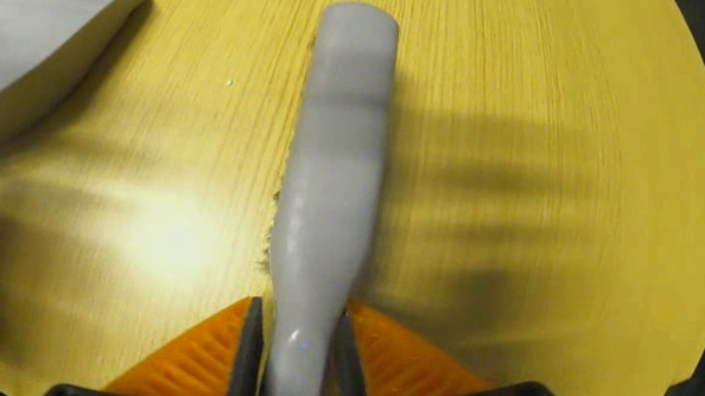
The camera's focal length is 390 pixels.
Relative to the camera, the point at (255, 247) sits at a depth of 158mm.
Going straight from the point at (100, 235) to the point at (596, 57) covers 328mm.
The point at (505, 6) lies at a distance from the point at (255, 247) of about 229mm.
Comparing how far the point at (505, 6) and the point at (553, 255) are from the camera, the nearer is the point at (553, 255).
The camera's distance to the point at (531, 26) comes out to 218mm.
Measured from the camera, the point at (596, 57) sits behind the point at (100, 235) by 79mm.
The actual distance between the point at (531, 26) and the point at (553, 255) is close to 164mm.
